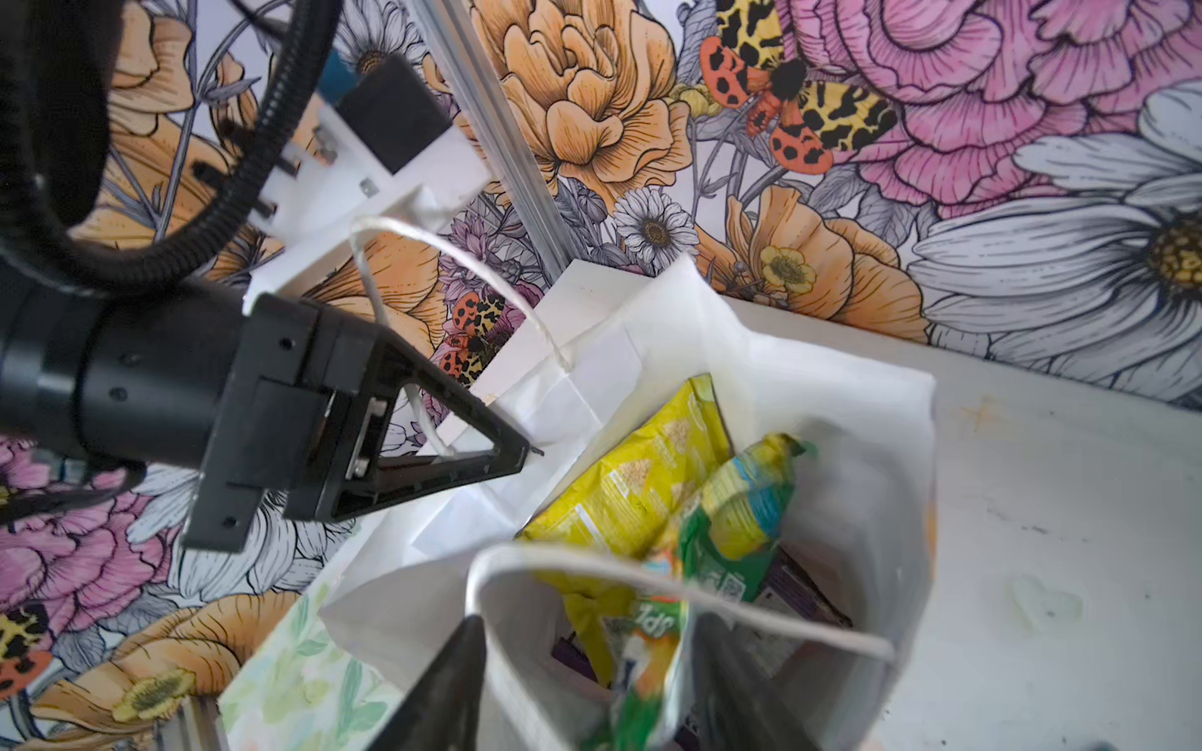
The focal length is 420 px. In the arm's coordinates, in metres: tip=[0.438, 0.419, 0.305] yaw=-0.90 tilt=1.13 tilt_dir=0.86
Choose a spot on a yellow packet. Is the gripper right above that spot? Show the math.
Yellow packet: pixel (637, 480)
Going straight down, the gripper lands at: (732, 698)
Gap right in the image ~ -0.011 m
Gap up in the image ~ 0.076 m
Image right, in the arm's axes = (cos(yaw), sin(yaw)) = (cos(-0.90), sin(-0.90)) = (0.622, -0.783)
Image up, in the arm's axes = (-sin(yaw), cos(yaw)) = (0.783, 0.622)
Move = gap right * image right + gap up * image up = -0.011 * (0.622, -0.783) + 0.076 * (0.783, 0.622) = (0.053, 0.056) m
New position = tip + move = (0.438, 0.419) + (0.053, 0.056) = (0.491, 0.475) m
Distance to move = sqrt(0.053**2 + 0.056**2) = 0.077 m
Lined up (within 0.02 m)? 0.077 >= 0.02, so no
